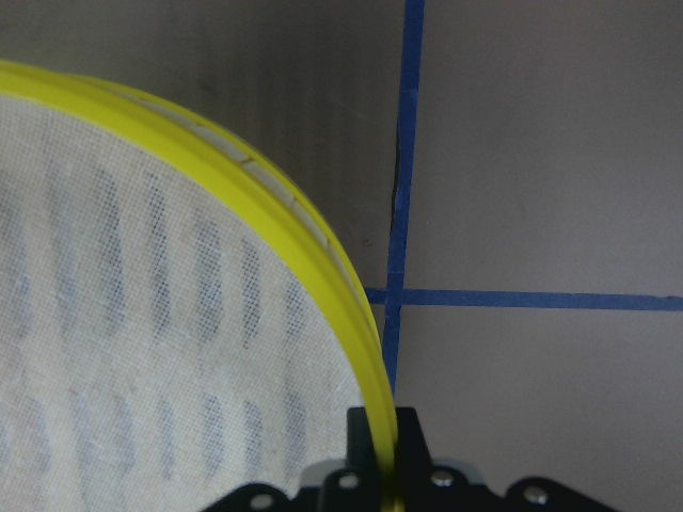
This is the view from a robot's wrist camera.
| distance camera to the surface at (448,371) | 31.3 centimetres |
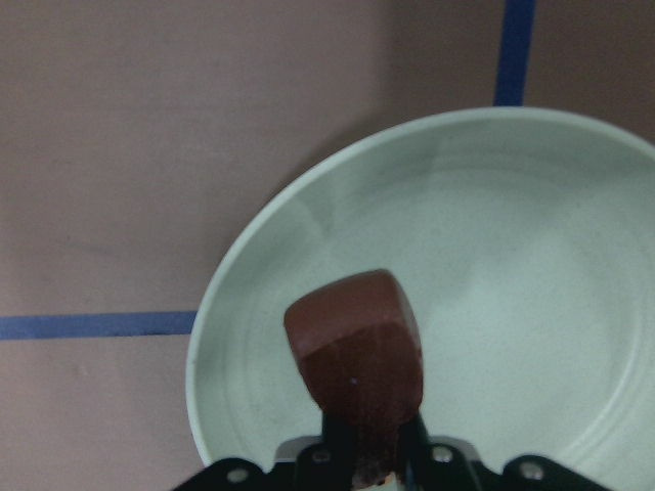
| distance camera to the surface at (221,448) | 17.4 centimetres |
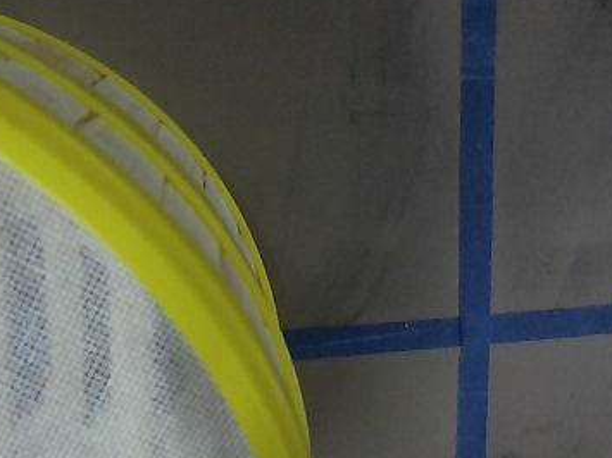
| distance camera to the surface at (478,396) | 25.7 centimetres |
